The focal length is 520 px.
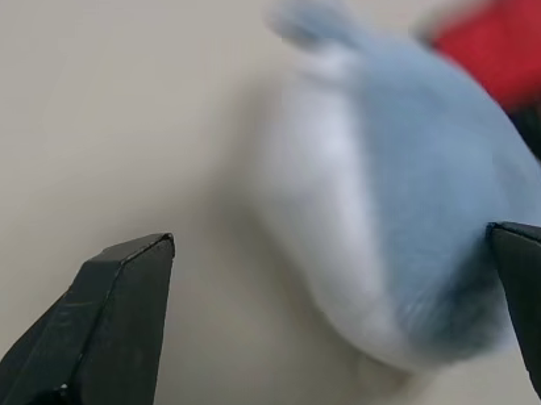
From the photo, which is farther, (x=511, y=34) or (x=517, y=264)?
(x=511, y=34)

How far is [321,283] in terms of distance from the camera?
103 millimetres

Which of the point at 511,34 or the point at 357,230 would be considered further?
the point at 511,34

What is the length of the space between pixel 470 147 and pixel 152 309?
2.85 inches

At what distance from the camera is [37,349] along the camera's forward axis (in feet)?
0.211

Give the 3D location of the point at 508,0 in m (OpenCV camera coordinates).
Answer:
(0.092, -0.078, 0.194)

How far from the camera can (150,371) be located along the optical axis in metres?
0.088

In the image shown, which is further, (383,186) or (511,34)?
(511,34)

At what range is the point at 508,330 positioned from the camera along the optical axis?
0.106 meters

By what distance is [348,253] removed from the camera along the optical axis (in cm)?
9.7

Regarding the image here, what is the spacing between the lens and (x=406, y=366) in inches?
4.02

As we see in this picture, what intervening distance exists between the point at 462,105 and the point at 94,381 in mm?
90

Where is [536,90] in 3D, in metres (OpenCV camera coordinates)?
(0.089, -0.038, 0.170)

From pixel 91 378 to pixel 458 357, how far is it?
0.071 m

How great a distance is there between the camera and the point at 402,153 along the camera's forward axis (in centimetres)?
10.1

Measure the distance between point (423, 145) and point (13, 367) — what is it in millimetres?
80

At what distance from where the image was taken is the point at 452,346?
10.2 cm

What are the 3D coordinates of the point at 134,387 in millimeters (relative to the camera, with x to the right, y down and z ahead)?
(-20, 28, 79)

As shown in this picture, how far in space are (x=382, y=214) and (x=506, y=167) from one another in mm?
36

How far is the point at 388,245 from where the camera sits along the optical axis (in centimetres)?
9.7
